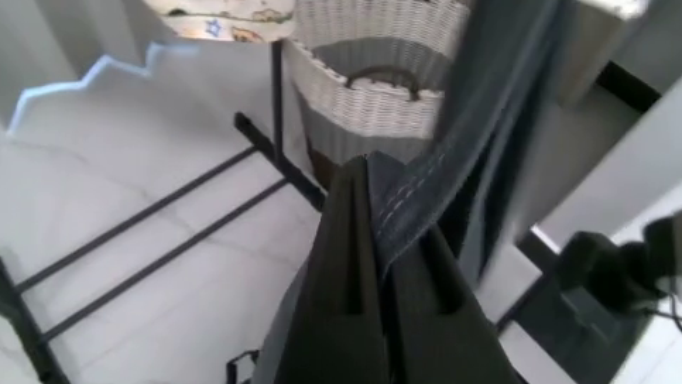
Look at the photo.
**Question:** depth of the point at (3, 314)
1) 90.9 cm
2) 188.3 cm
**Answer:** 1) 90.9 cm

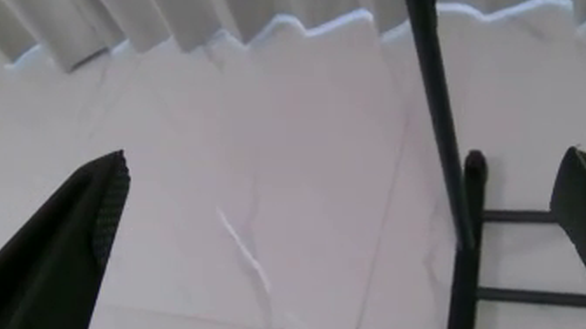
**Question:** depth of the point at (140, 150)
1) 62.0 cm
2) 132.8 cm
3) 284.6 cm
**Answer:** 2) 132.8 cm

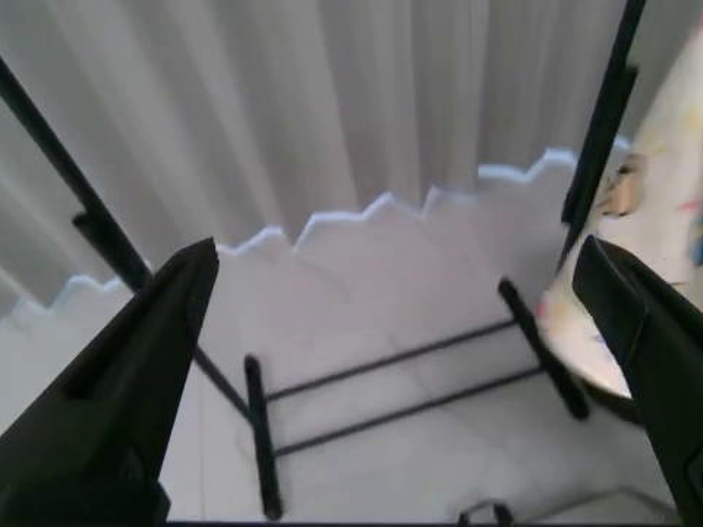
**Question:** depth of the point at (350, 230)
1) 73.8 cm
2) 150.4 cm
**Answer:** 2) 150.4 cm

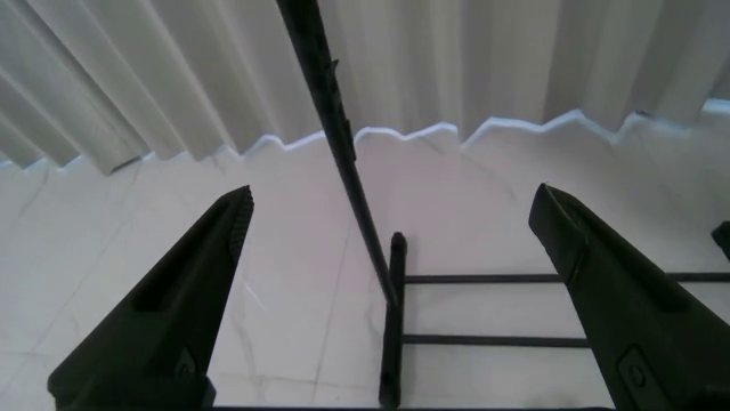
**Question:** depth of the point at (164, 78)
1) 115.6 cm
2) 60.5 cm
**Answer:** 1) 115.6 cm

